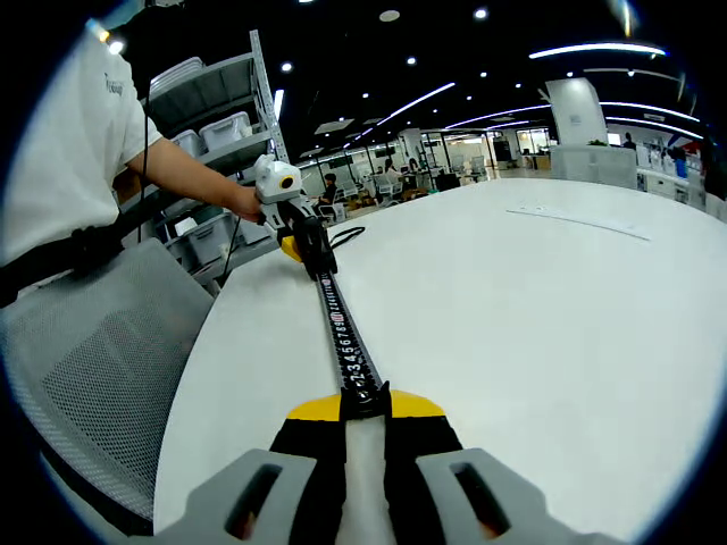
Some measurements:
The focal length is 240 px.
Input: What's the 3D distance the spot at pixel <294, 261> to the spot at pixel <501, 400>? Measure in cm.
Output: Best guess: 44.4 cm.
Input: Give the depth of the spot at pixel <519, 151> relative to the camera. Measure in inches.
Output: Maybe 182.8 in.
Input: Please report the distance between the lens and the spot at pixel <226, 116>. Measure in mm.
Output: Estimated at 1264 mm.
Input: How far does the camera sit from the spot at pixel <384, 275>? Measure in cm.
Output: The camera is 28.8 cm from the spot at pixel <384, 275>.
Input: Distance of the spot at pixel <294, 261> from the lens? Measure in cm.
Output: The camera is 47.4 cm from the spot at pixel <294, 261>.
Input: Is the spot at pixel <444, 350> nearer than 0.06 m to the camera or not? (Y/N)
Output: N
